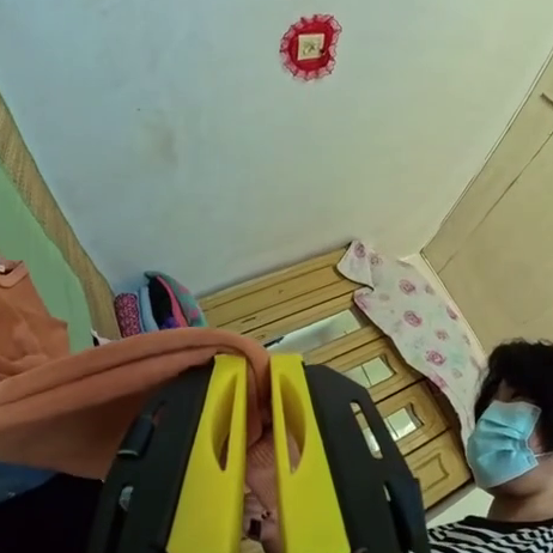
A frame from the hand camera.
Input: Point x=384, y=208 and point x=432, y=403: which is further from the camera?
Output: point x=384, y=208
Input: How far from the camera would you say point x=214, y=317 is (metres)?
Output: approx. 2.50 m
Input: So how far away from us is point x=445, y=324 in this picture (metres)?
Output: approx. 2.60 m
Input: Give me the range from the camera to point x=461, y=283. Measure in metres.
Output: approx. 3.49 m
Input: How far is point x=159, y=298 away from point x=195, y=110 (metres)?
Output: approx. 1.13 m
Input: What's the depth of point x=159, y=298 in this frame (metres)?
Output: approx. 2.03 m
